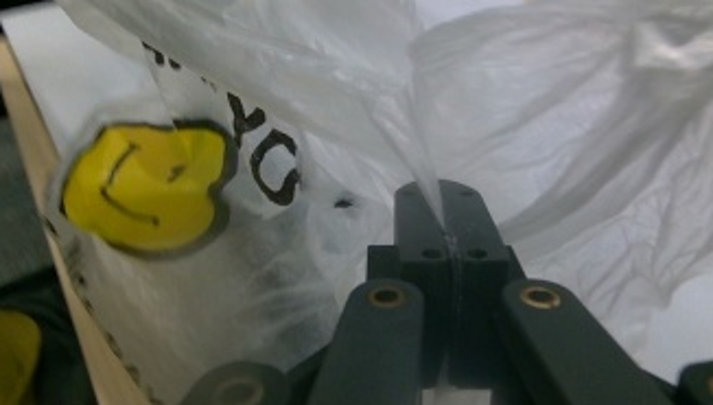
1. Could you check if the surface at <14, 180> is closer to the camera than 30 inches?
no
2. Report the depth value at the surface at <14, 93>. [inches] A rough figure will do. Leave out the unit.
18
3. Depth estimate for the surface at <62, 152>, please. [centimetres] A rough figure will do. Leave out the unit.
39
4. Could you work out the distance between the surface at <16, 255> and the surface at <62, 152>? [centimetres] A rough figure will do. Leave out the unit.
100
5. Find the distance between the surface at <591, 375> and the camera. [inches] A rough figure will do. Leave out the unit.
2
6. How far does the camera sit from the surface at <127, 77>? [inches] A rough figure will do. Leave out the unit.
18
